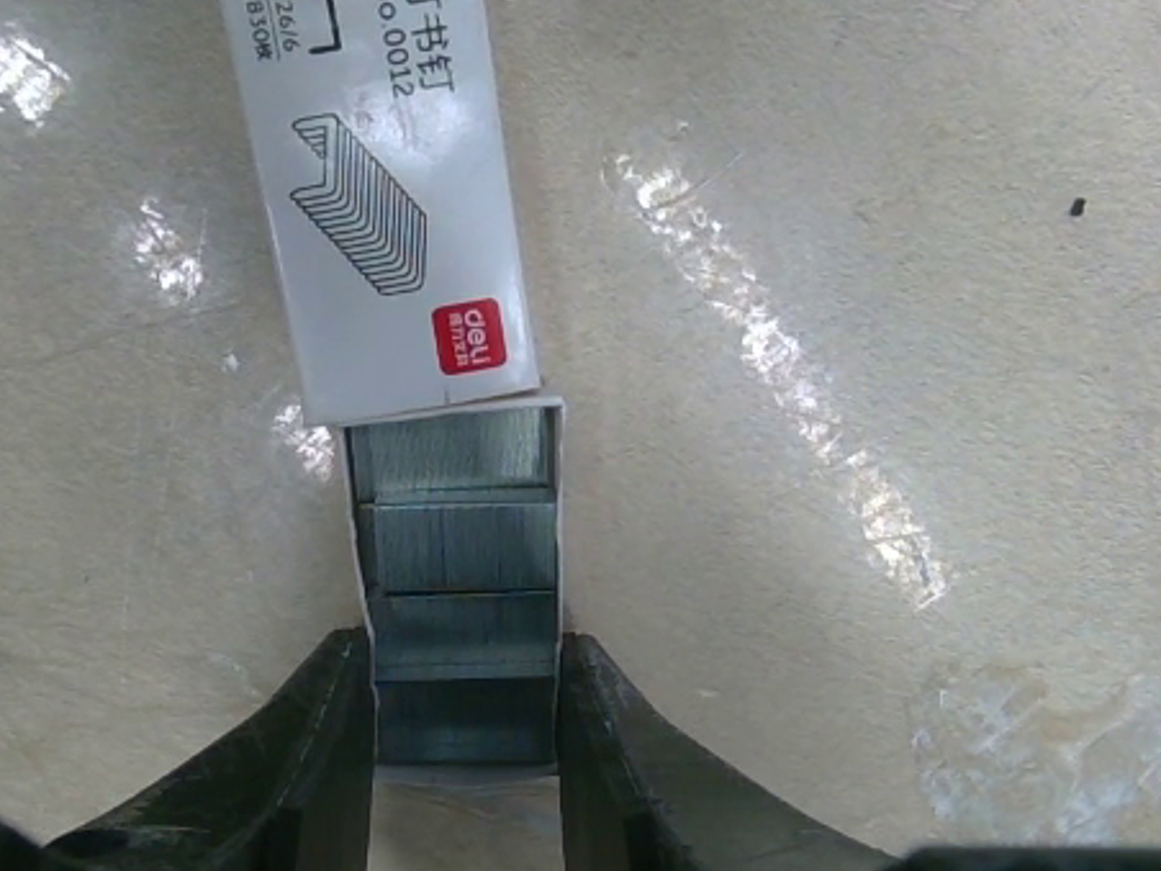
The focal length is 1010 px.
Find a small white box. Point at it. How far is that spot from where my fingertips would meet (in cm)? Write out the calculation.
Where the fingertips would meet: at (468, 656), depth: about 14.9 cm
Small white box: at (363, 62), depth: about 11.8 cm
Ahead = object depth - fingertip depth = 11.8 - 14.9 = -3.1 cm
Right of the fingertips: about -1.2 cm
Down from the fingertips: about -7.3 cm
Total distance = sqrt(ahead^2 + right^2 + down^2) = sqrt((-3.1)^2 + (-1.2)^2 + (-7.3)^2) = 8.0 cm
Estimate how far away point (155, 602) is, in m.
0.15
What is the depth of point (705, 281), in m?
0.14
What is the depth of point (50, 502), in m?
0.15
